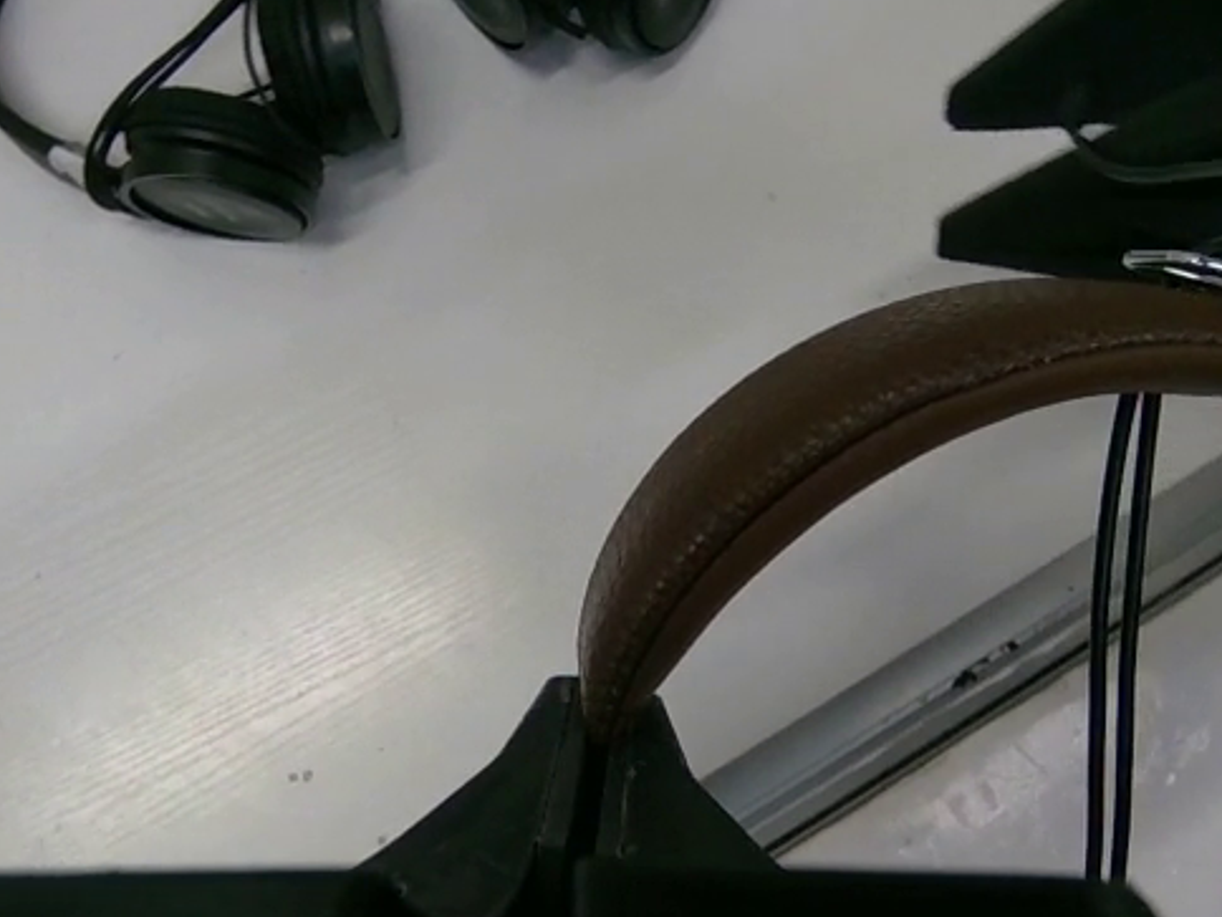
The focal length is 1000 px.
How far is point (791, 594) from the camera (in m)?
0.41
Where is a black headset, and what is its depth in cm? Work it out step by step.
Location: (637, 16)
Opposite edges: (470, 17), (703, 17)
Size in pixels = 703 - 470 = 233 px
Actual size ≈ 9.4 cm
Distance = focal length · actual size / size in pixels = 1000 · 9.4 / 233 = 40.3 cm
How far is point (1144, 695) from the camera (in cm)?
42.3
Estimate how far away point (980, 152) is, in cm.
43.2
